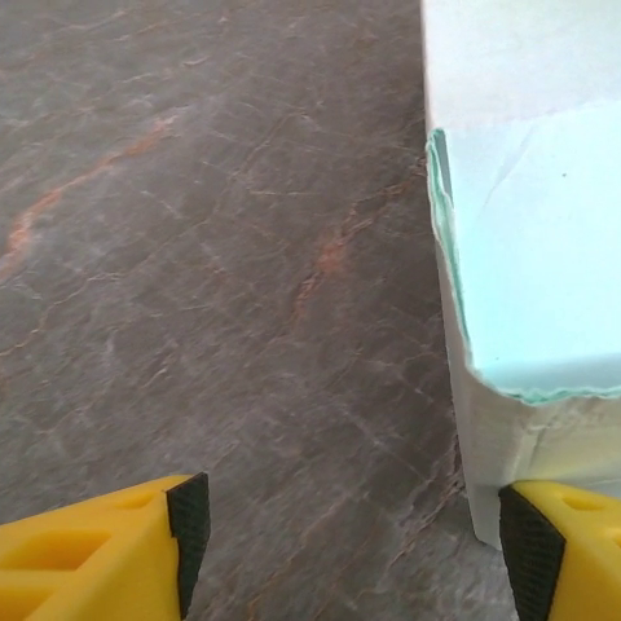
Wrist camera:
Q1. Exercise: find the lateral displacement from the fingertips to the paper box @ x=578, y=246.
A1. right by 30 millimeters

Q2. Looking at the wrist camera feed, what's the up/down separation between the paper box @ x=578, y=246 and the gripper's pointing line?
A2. up by 50 millimeters

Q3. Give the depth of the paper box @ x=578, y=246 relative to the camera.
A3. roughly 69 millimeters

